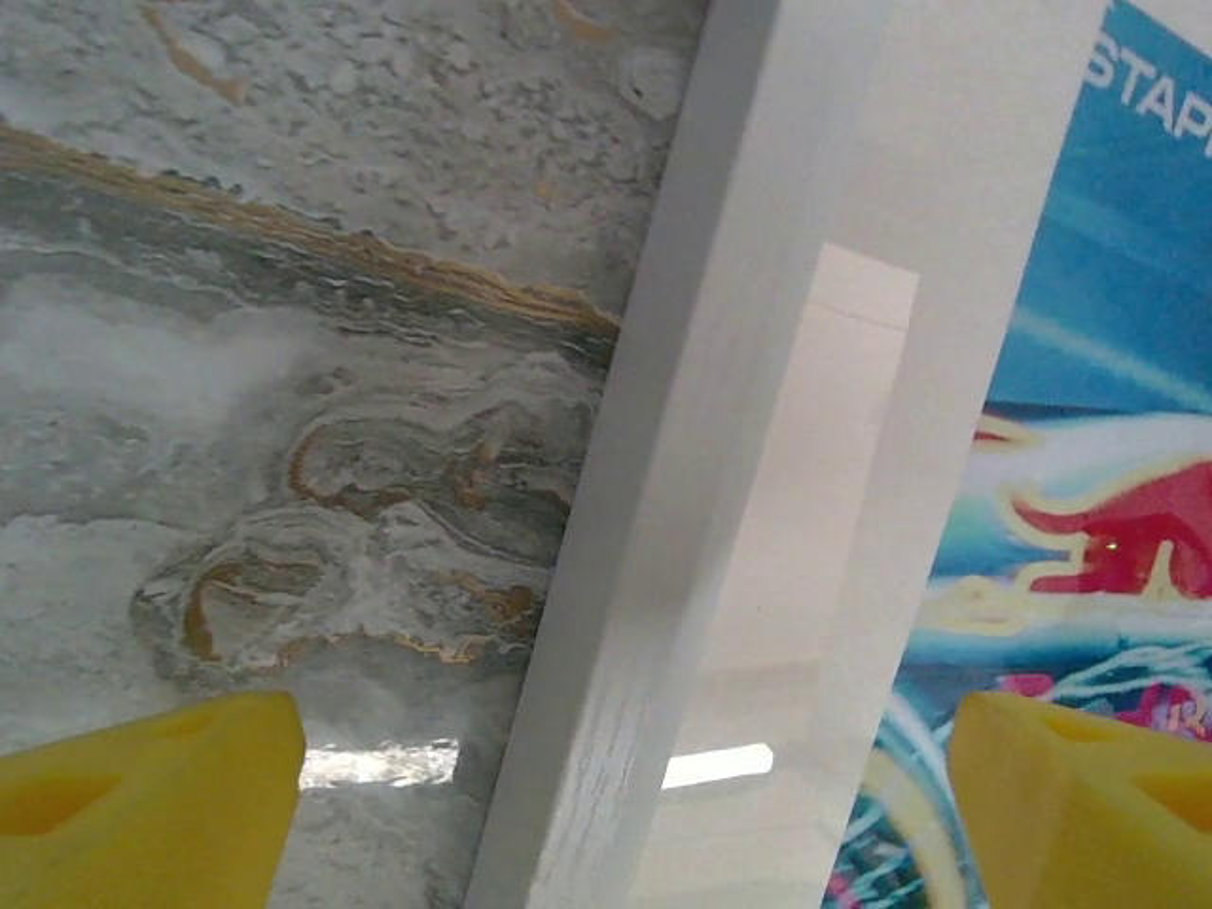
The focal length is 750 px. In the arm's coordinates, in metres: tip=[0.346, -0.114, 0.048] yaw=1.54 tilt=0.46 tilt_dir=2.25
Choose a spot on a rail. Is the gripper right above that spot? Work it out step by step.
Rail: at (656, 569)
Where the gripper would land: (583, 677)
Offset right in the image: about 0.011 m
Offset up in the image: about 0.015 m
Image right, in the arm's axes = (cos(yaw), sin(yaw)) = (cos(1.54), sin(1.54)) = (0.031, 1.000)
Image up, in the arm's axes = (-sin(yaw), cos(yaw)) = (-1.000, 0.031)
Move = offset right * image right + offset up * image up = 0.011 * (0.031, 1.000) + 0.015 * (-1.000, 0.031) = (-0.015, 0.011) m
Goal = tip + move = (0.346, -0.114) + (-0.015, 0.011) = (0.331, -0.103) m
Length of the move = sqrt((-0.015)^2 + 0.011^2) = 0.019 m
Lined up (within 0.02 m)? 0.019 < 0.02, so yes
